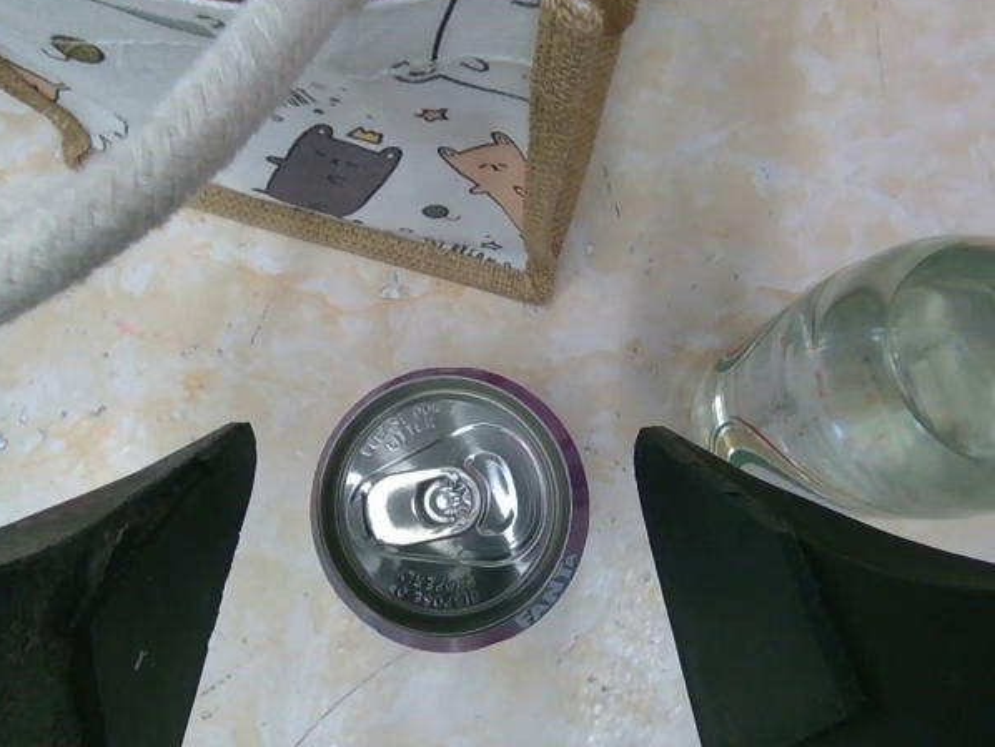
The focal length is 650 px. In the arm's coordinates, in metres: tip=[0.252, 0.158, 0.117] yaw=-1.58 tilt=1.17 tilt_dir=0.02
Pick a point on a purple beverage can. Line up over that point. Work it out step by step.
Purple beverage can: at (450, 498)
Going straight down, the gripper lands at: (446, 441)
Gap right in the image ≈ 0.001 m
Gap up in the image ≈ -0.013 m
Image right, in the arm's axes = (cos(yaw), sin(yaw)) = (cos(-1.58), sin(-1.58)) = (-0.009, -1.000)
Image up, in the arm's axes = (-sin(yaw), cos(yaw)) = (1.000, -0.009)
Move = gap right × image right + gap up × image up = 0.001 × (-0.009, -1.000) + (-0.013) × (1.000, -0.009) = (-0.013, -0.001) m
Goal = tip + move = (0.252, 0.158) + (-0.013, -0.001) = (0.239, 0.157) m
Length of the move = √((-0.013)² + (-0.001)²) = 0.013 m
Already lined up (within 0.02 m)? 0.013 < 0.02, so yes
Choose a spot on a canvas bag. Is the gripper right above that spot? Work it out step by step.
Canvas bag: at (426, 148)
Going straight down, the gripper lands at: (446, 441)
Gap right in the image ≈ -0.009 m
Gap up in the image ≈ 0.088 m
Image right, in the arm's axes = (cos(yaw), sin(yaw)) = (cos(-1.58), sin(-1.58)) = (-0.009, -1.000)
Image up, in the arm's axes = (-sin(yaw), cos(yaw)) = (1.000, -0.009)
Move = gap right × image right + gap up × image up = -0.009 × (-0.009, -1.000) + 0.088 × (1.000, -0.009) = (0.088, 0.008) m
Goal = tip + move = (0.252, 0.158) + (0.088, 0.008) = (0.340, 0.166) m
Length of the move = √(0.088² + 0.008²) = 0.088 m
Lined up (within 0.02 m)? 0.088 ≥ 0.02, so no
